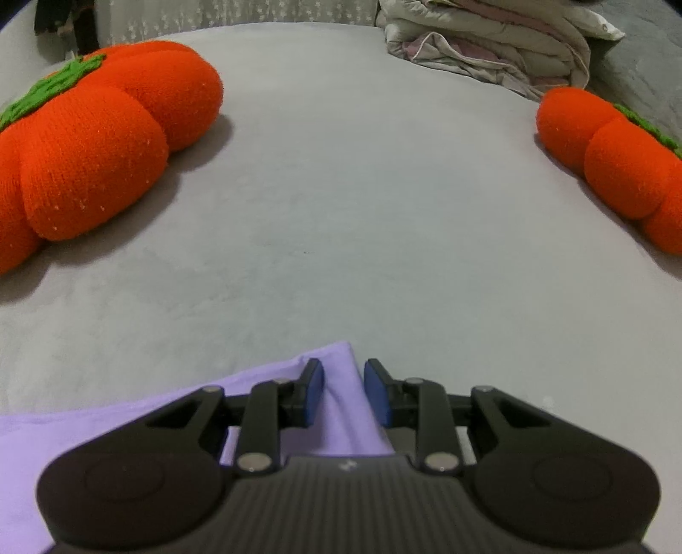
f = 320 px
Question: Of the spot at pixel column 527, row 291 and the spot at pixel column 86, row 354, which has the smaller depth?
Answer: the spot at pixel column 86, row 354

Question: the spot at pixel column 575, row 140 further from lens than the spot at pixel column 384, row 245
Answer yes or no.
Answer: yes

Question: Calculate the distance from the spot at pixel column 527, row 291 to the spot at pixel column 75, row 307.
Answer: approx. 325 mm

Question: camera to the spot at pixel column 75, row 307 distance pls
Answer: approx. 155 mm

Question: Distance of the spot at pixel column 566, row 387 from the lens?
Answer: approx. 171 mm

